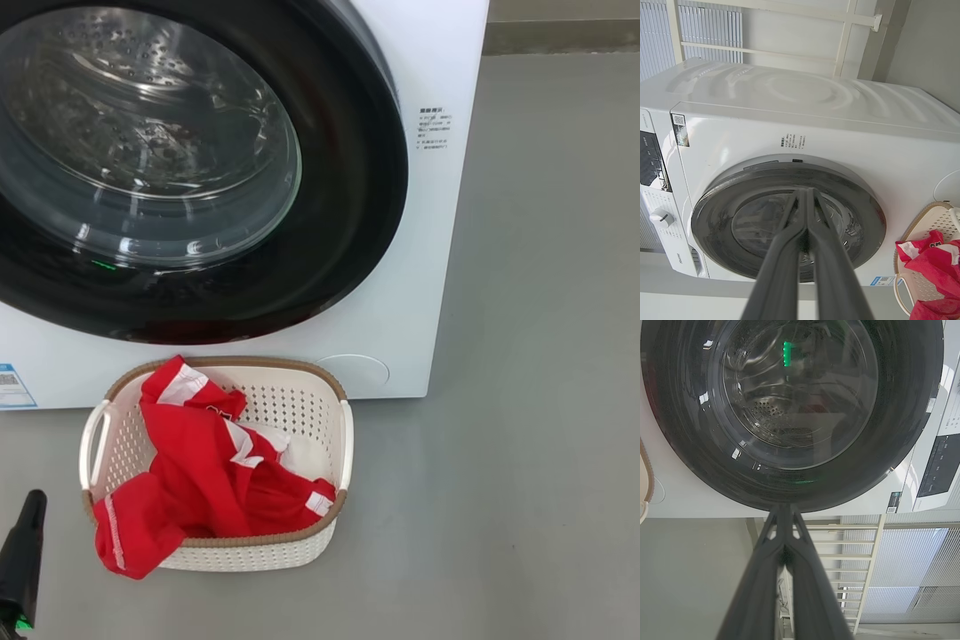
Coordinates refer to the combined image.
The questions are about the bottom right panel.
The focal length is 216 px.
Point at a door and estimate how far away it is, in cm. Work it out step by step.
Position in the image: (677, 431)
Endpoints: (654, 416), (927, 416)
Span in the image = 927 - 654 = 273 px
Actual span ≈ 47.7 cm
Depth = focal length * actual span / span in the image = 216 * 47.7 / 273 = 37.7 cm
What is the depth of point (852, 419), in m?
0.407
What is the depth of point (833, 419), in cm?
41.4
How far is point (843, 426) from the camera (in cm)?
41.8
